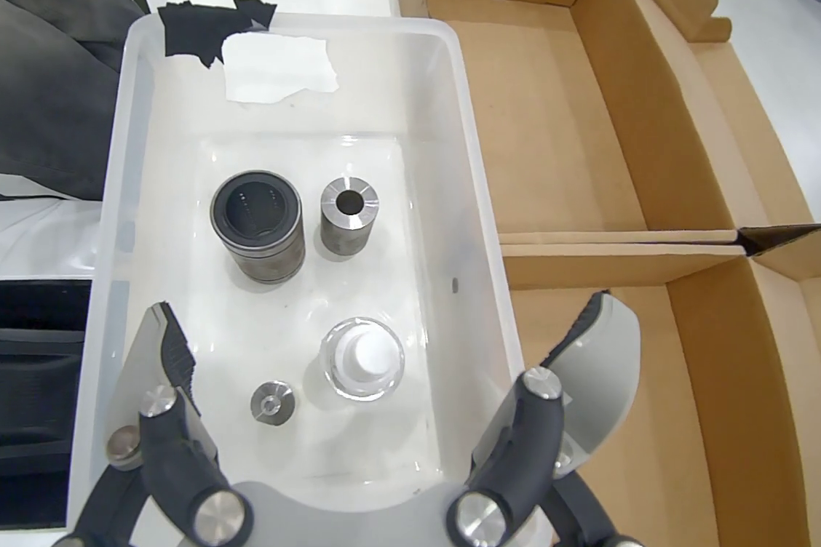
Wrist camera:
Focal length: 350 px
| the paper label longest dimension | 7.1cm. |
| range the paper label at (279, 65) to the smaller steel sleeve at (348, 215) | 11.3cm. |
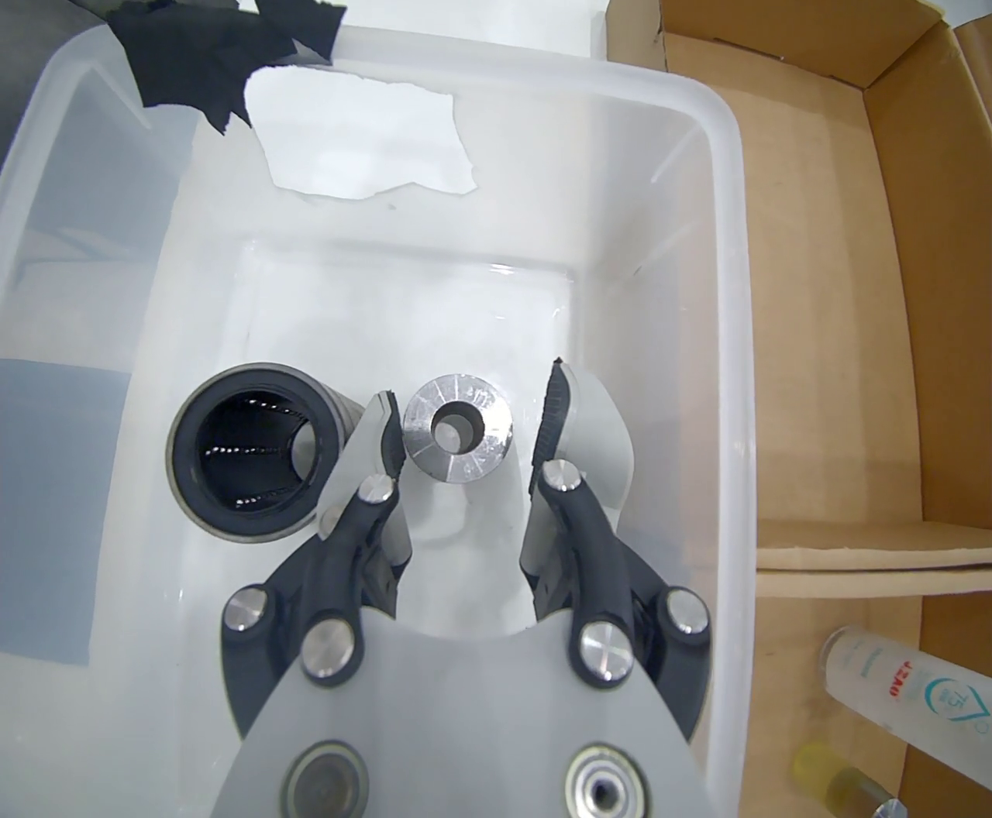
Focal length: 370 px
| range the larger black-rimmed bearing at (246, 458) to the short metal sleeve at (485, 438) | 8.2cm. |
